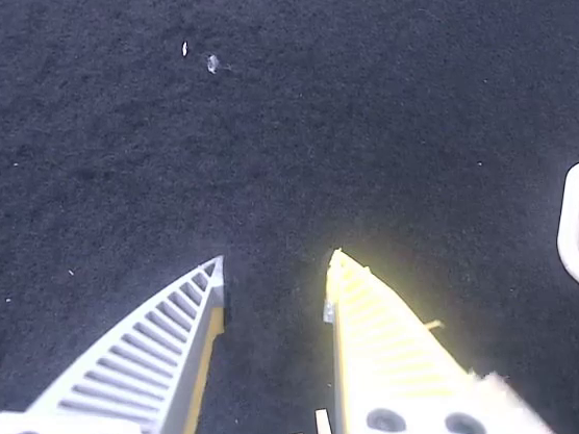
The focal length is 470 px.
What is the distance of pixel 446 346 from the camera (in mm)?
185

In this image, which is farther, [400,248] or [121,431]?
[400,248]

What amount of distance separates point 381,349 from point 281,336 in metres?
0.083

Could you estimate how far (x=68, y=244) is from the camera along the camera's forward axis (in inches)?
6.95

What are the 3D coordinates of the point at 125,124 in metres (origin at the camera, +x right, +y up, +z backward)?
(-0.071, 0.040, -0.203)

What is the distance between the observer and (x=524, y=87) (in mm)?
256

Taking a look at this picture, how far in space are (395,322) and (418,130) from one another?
0.147 m

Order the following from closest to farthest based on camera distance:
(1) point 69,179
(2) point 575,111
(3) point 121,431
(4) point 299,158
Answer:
1. (3) point 121,431
2. (1) point 69,179
3. (4) point 299,158
4. (2) point 575,111

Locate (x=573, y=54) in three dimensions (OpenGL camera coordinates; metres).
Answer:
(0.163, 0.094, -0.275)

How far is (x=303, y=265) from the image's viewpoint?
0.618 ft

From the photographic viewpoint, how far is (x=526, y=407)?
0.179 metres

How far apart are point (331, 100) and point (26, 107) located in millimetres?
137

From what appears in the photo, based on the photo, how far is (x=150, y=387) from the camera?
8.5 centimetres

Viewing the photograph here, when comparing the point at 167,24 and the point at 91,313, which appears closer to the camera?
the point at 91,313

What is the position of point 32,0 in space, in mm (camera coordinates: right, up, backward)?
(-125, 106, -226)

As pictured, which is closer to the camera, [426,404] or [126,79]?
[426,404]

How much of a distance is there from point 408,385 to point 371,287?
0.108 ft

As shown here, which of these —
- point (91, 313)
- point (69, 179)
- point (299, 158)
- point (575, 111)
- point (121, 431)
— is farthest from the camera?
point (575, 111)

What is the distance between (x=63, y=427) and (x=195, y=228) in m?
0.119

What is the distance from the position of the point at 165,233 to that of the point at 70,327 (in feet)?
0.152

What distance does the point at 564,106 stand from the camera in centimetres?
25.4

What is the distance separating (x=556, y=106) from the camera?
25.3 cm

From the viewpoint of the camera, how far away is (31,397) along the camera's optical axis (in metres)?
0.153
